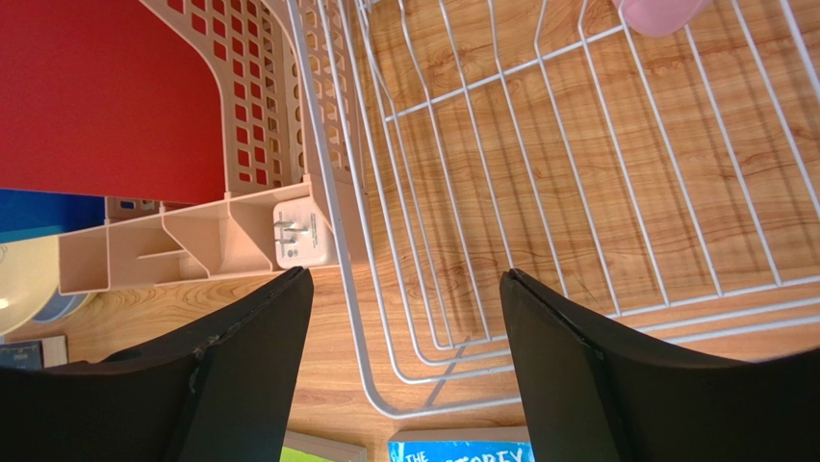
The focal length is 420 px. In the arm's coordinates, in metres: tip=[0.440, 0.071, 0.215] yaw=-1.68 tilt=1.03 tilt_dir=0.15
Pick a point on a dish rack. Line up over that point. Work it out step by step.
Dish rack: pixel (590, 153)
Where the gripper would land: (505, 271)
Gap right in the image ≈ 0.066 m
Gap up in the image ≈ 0.088 m
Image right, in the arm's axes = (cos(yaw), sin(yaw)) = (cos(-1.68), sin(-1.68)) = (-0.109, -0.994)
Image up, in the arm's axes = (-sin(yaw), cos(yaw)) = (0.994, -0.109)
Move = gap right × image right + gap up × image up = 0.066 × (-0.109, -0.994) + 0.088 × (0.994, -0.109) = (0.080, -0.075) m
New position = tip + move = (0.440, 0.071) + (0.080, -0.075) = (0.520, -0.004) m
Distance to move = √(0.080² + (-0.075)²) = 0.110 m
Lined up before the move (within 0.02 m)? 0.110 ≥ 0.02, so no
